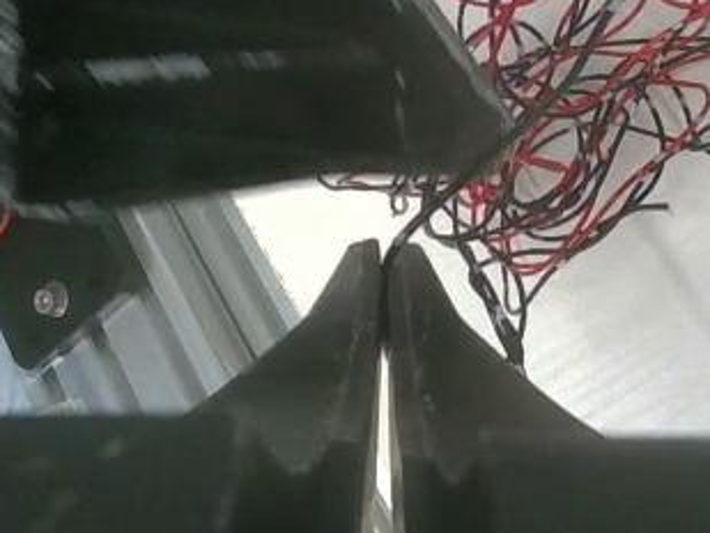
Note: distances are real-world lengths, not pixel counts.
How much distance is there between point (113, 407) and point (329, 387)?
0.287m

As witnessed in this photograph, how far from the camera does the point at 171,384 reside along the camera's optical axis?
34.3 centimetres

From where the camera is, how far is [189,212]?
33.8 cm

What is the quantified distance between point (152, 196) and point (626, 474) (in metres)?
0.093

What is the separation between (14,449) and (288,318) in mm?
284

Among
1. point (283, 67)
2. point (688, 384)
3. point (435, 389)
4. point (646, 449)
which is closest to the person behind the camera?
point (646, 449)

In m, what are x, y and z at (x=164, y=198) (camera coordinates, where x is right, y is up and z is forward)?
(-0.025, 0.009, 0.118)

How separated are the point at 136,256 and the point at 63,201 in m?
0.240

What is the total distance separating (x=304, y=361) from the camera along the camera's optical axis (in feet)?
0.316

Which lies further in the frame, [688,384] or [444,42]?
[688,384]

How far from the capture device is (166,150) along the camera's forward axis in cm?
11.4

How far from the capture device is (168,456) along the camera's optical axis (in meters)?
0.033

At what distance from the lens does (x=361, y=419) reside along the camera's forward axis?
81 millimetres

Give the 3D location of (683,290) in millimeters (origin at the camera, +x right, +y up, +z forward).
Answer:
(94, -6, 251)

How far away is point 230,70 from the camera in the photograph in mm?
112

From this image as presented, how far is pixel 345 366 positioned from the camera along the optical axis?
0.310 feet

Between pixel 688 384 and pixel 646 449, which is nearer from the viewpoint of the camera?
pixel 646 449

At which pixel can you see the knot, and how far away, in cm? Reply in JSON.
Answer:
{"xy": [662, 49], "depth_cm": 25.0}
